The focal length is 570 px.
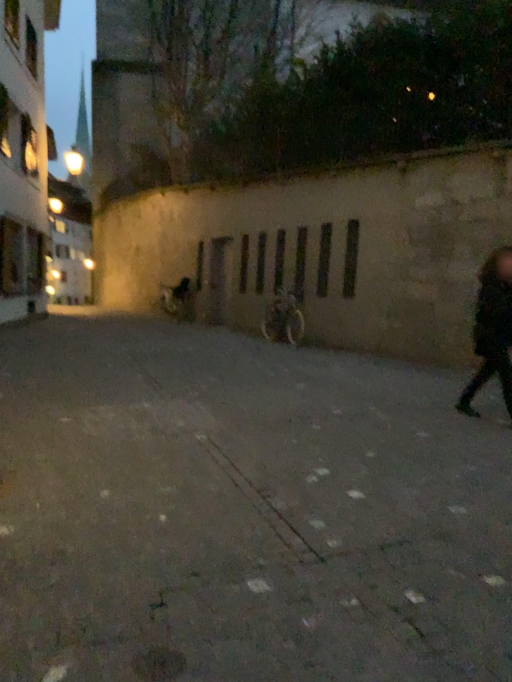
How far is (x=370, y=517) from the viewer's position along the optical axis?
3.30 m

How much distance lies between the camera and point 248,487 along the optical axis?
369 centimetres

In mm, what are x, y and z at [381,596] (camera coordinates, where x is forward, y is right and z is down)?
(2506, 557, 1160)

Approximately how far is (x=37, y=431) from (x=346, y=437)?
257cm

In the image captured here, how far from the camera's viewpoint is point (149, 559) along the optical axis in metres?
2.73

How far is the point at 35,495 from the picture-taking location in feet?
11.2

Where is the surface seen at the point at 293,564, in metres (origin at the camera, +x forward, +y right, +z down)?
(2.75, 0.19, 1.12)

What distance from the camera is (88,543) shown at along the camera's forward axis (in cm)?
286

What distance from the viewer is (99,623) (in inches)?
86.8

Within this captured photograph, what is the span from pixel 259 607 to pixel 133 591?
0.54 metres

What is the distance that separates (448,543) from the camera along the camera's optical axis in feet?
9.82

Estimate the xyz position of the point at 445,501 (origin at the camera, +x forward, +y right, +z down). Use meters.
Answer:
(3.54, 1.18, 1.04)

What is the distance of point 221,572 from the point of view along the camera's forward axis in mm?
2639

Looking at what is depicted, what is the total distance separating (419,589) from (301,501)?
41.3 inches

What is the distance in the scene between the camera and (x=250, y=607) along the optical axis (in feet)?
7.78

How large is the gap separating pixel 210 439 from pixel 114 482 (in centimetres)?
113
